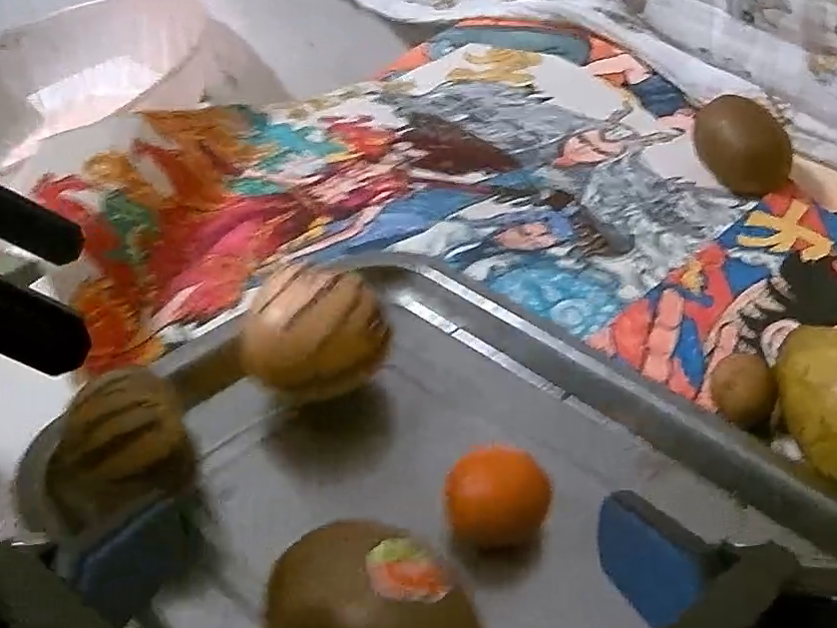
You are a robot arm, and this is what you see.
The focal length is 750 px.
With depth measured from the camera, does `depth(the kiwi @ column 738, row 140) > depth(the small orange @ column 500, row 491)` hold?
yes

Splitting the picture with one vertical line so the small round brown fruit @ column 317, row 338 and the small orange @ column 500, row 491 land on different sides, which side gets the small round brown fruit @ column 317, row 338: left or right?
left

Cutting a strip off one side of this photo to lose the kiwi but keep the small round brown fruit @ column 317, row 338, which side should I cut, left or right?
right

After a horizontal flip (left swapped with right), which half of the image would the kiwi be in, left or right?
left

